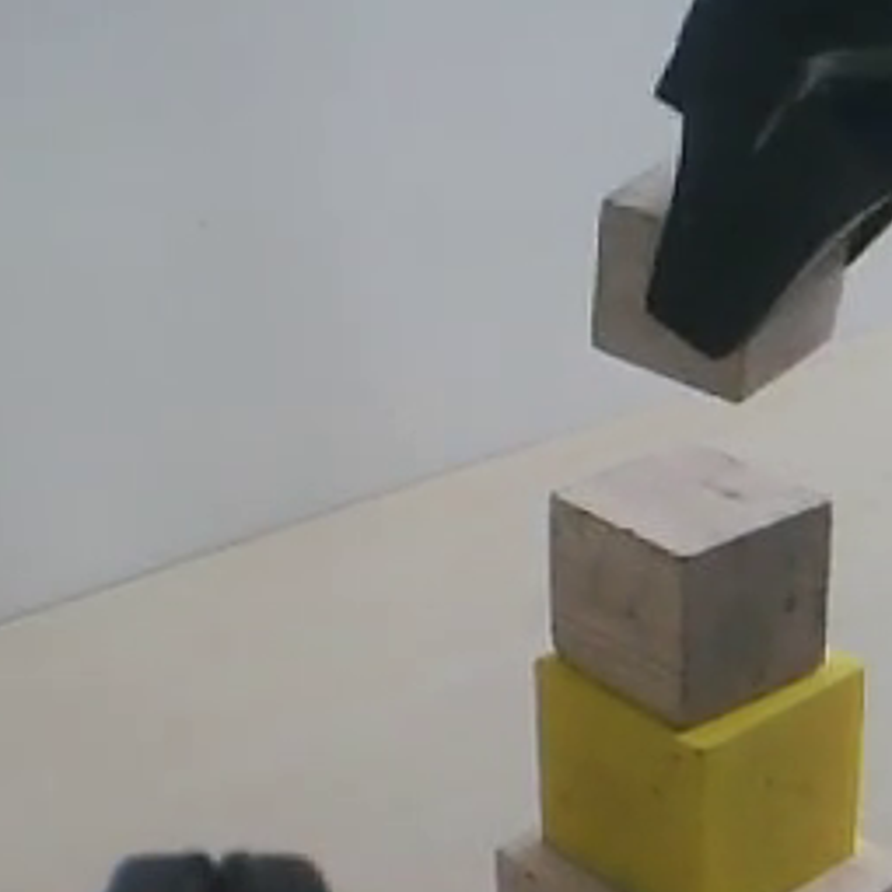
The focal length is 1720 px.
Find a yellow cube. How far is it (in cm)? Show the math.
Location: (704, 820)
Edge pixels: (543, 797), (858, 797)
Apparent size = 858 - 543 = 315 px
True size ≈ 8.2 cm
Distance from the camera = focal length · true size / apparent size = 1720 · 8.2 / 315 = 44.8 cm
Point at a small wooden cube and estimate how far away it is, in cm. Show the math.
Location: (690, 557)
Edge pixels: (550, 587), (827, 587)
Apparent size = 827 - 550 = 277 px
True size ≈ 6.8 cm
Distance from the camera = focal length · true size / apparent size = 1720 · 6.8 / 277 = 42.2 cm
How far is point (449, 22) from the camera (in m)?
0.80
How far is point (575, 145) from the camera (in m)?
0.86
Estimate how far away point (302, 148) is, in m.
0.79
